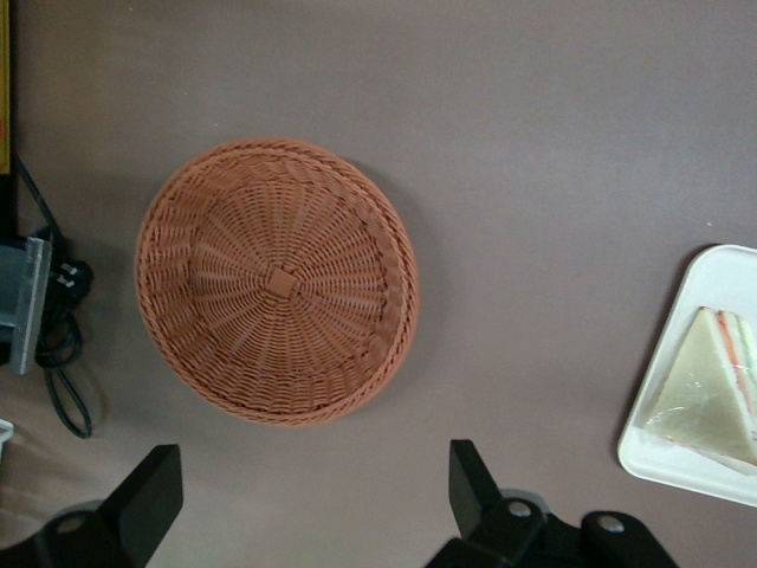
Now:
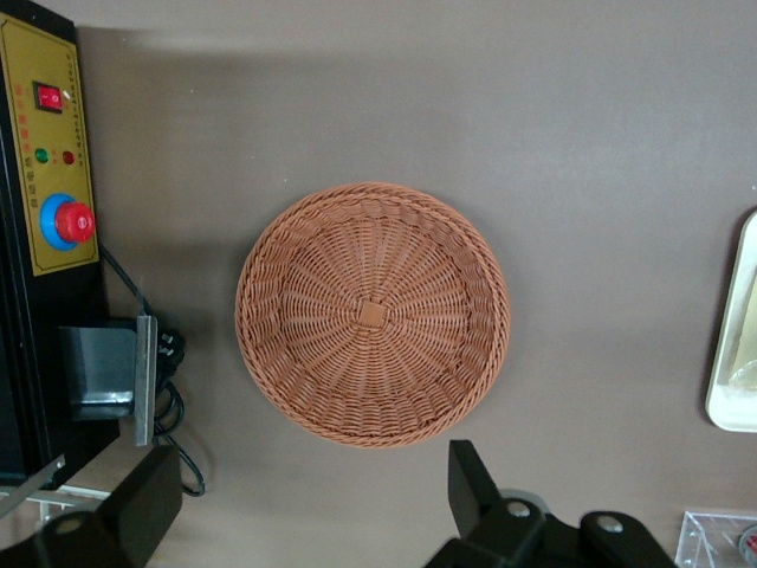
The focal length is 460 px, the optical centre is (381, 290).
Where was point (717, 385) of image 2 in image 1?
[632, 426]
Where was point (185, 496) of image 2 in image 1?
[73, 435]
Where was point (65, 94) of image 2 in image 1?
out of view
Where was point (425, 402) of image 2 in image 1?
[323, 386]
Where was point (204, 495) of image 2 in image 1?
[91, 438]
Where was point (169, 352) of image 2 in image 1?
[69, 283]
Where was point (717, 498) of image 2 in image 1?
hidden
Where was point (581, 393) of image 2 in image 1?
[490, 408]
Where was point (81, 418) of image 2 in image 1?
out of view
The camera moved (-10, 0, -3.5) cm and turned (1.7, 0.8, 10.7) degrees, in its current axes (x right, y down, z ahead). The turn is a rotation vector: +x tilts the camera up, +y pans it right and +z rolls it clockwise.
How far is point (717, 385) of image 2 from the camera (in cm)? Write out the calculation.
Same point in image 1: (632, 426)
Lens distortion: small
With the camera's turn undone = (632, 426) rotated by (-1.7, -0.8, -10.7) degrees = (648, 391)
Disparity in x = 648 - 717 = -69 px
Pixels from centre = 648 - 381 = 267 px
Depth = (focal length * move right - pixels from centre * move ahead) / disparity = (460 * (-10) - 267 * (-3.5)) / (-69) = (-4600 - (-934.5)) / (-69) = -3665.5 / (-69) = 53.1 cm
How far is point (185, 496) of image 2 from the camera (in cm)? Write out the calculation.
Same point in image 1: (73, 435)
Lens distortion: small
With the camera's turn undone = (73, 435) rotated by (-1.7, -0.8, -10.7) degrees = (94, 508)
Disparity in x = 94 - 185 = -91 px
Pixels from centre = 94 - 381 = -287 px
Depth = (focal length * move right - pixels from centre * move ahead) / disparity = (460 * (-10) - (-287) * (-3.5)) / (-91) = (-4600 - 1004.5) / (-91) = -5604.5 / (-91) = 61.6 cm
